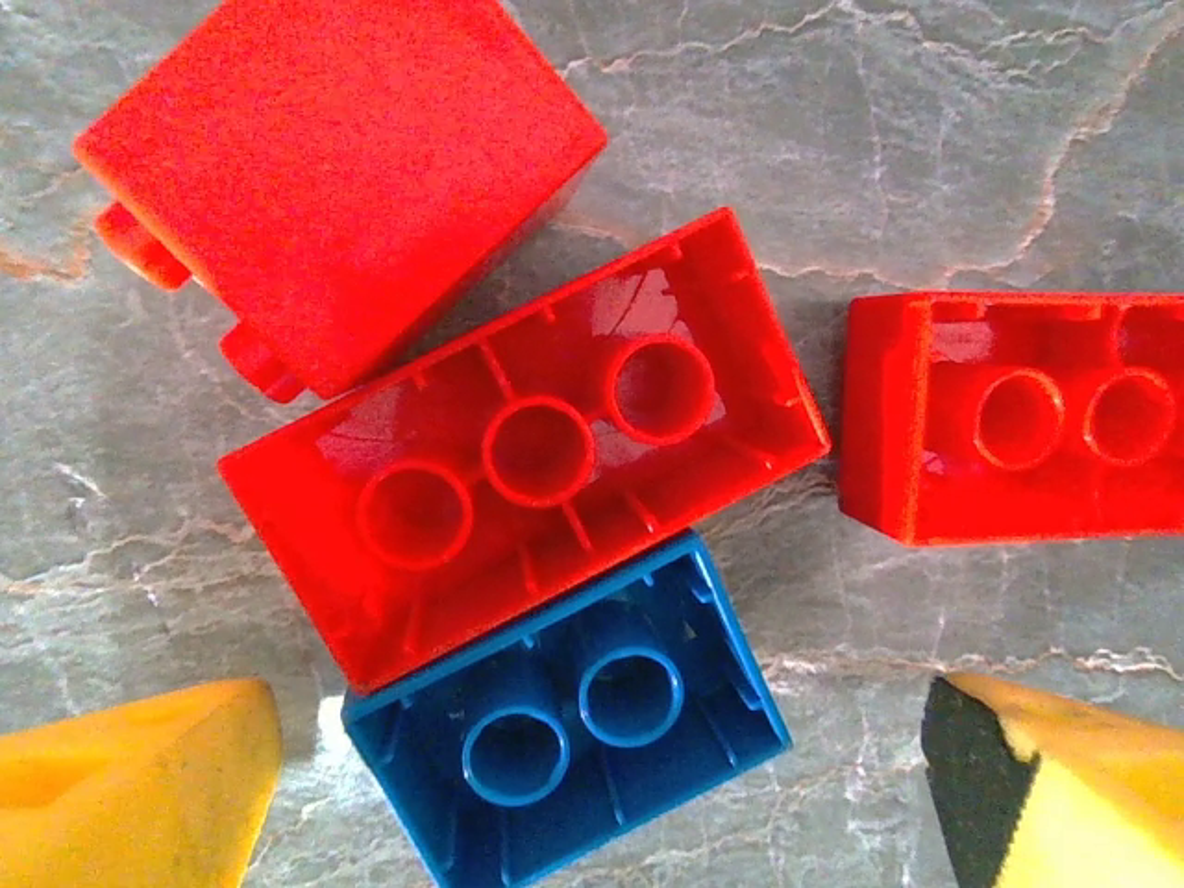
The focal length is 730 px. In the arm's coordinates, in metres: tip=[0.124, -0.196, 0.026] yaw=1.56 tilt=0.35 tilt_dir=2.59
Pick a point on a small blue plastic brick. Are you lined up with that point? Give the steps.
Small blue plastic brick: at (615, 703)
Spot straight below the gripper: (592, 715)
Offset right in the image: about 0.003 m
Offset up in the image: about 0.000 m
Image right, in the arm's axes = (cos(yaw), sin(yaw)) = (cos(1.56), sin(1.56)) = (0.011, 1.000)
Image up, in the arm's axes = (-sin(yaw), cos(yaw)) = (-1.000, 0.011)
Move = offset right * image right + offset up * image up = 0.003 * (0.011, 1.000) + 0.000 * (-1.000, 0.011) = (0.000, 0.003) m
Goal = tip + move = (0.124, -0.196) + (0.000, 0.003) = (0.124, -0.193) m
Length of the move = sqrt(0.000^2 + 0.003^2) = 0.003 m
Lined up (within 0.02 m)? 0.003 < 0.02, so yes
